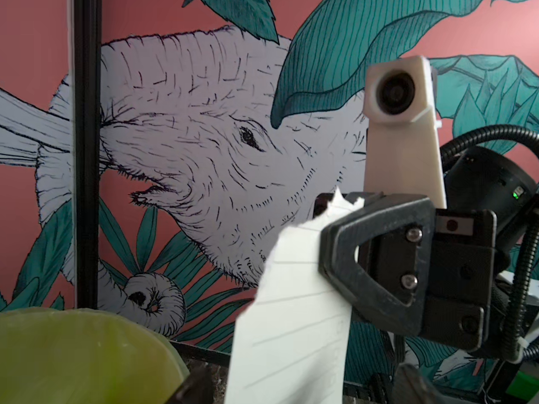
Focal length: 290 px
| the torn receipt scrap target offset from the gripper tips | Left by 0.005 meters, up by 0.003 meters and back by 0.001 meters. |
